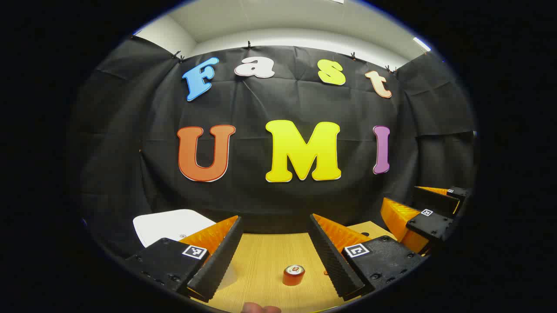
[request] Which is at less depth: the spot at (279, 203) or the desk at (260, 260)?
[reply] The desk at (260, 260)
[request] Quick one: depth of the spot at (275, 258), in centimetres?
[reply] 44.1 cm
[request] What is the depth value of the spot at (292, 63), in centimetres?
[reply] 62.1 cm
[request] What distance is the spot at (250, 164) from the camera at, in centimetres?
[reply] 58.8 cm
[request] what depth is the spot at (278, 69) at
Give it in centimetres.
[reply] 61.5 cm
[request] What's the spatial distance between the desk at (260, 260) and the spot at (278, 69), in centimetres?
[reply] 104.9 cm
